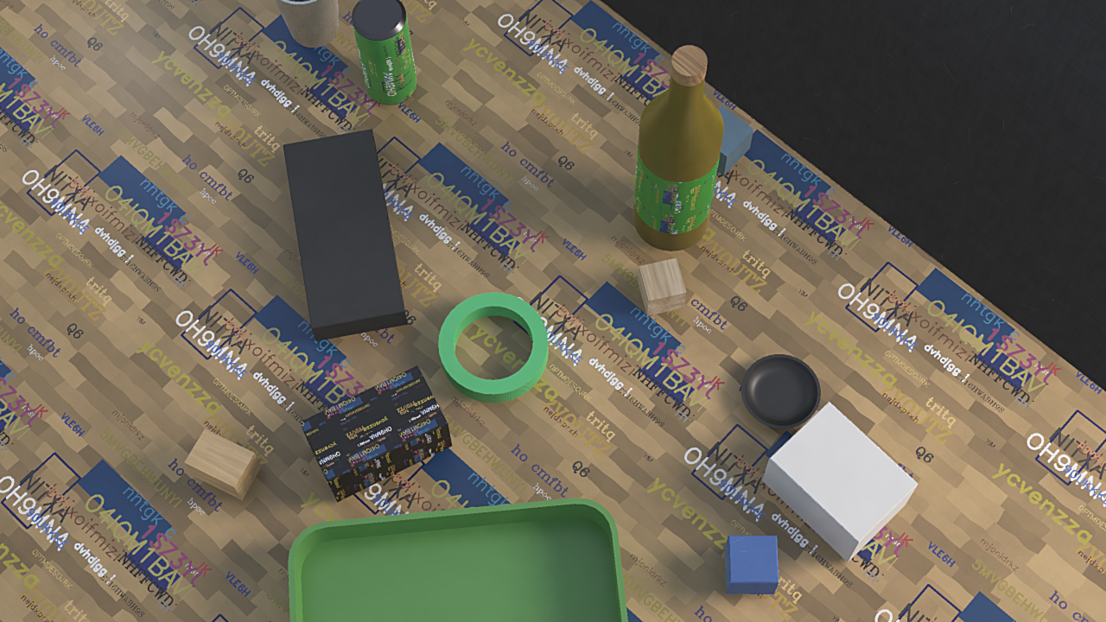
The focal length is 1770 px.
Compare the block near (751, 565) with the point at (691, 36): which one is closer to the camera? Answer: the block near (751, 565)
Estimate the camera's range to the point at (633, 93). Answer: 6.0ft
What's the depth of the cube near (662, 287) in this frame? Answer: 5.5ft
